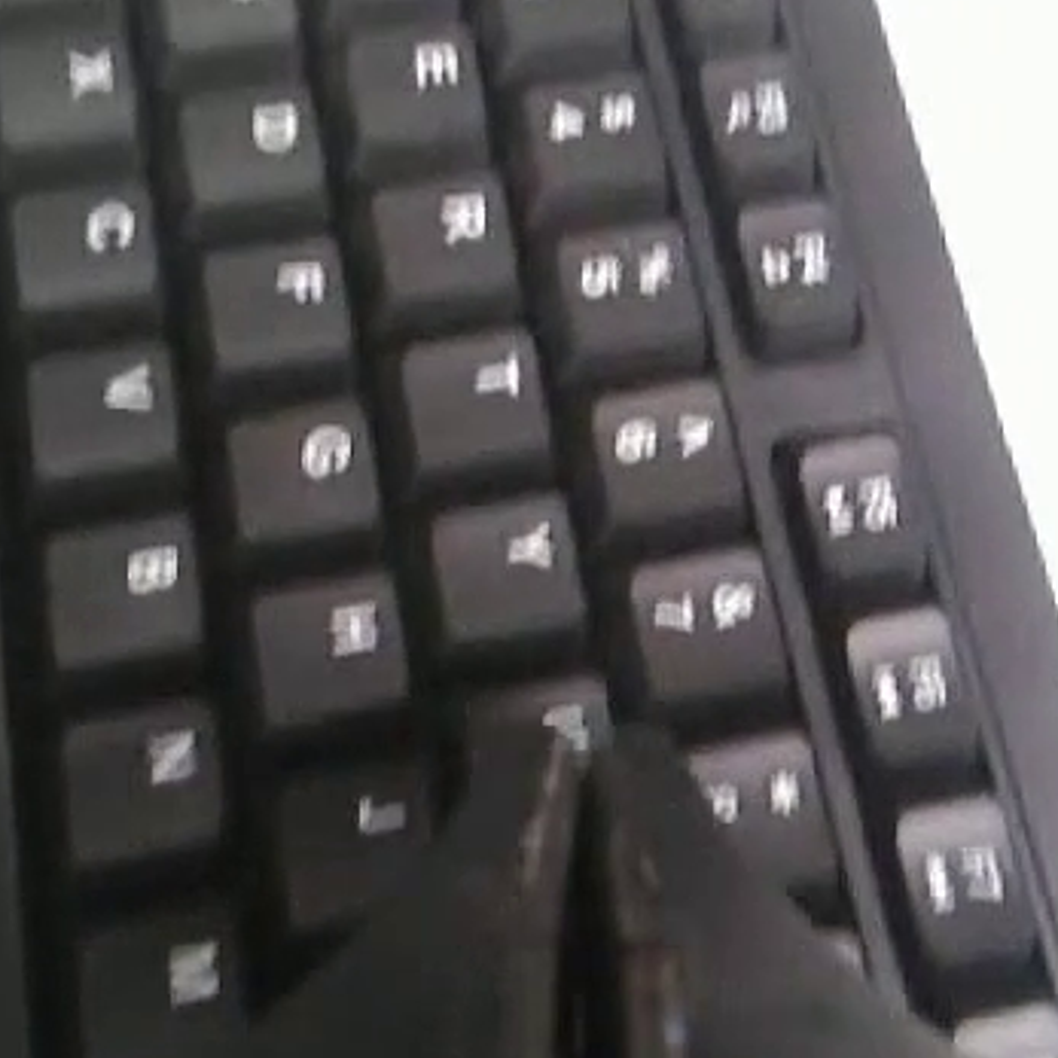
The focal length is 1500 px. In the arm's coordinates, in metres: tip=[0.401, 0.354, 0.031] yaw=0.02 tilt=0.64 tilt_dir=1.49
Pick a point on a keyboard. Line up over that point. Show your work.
Keyboard: at (278, 309)
Where the gripper would land: (556, 917)
Error right in the image ≈ -0.030 m
Error up in the image ≈ 0.063 m
Image right, in the arm's axes = (cos(yaw), sin(yaw)) = (cos(0.02), sin(0.02)) = (1.000, 0.020)
Image up, in the arm's axes = (-sin(yaw), cos(yaw)) = (-0.020, 1.000)
Move = error right · image right + error up · image up = -0.030 · (1.000, 0.020) + 0.063 · (-0.020, 1.000) = (-0.031, 0.062) m
Target = tip + move = (0.401, 0.354) + (-0.031, 0.062) = (0.370, 0.416) m
Length of the move = √((-0.031)² + 0.062²) = 0.069 m
Lined up before moving (within 0.02 m)? 0.069 ≥ 0.02, so no
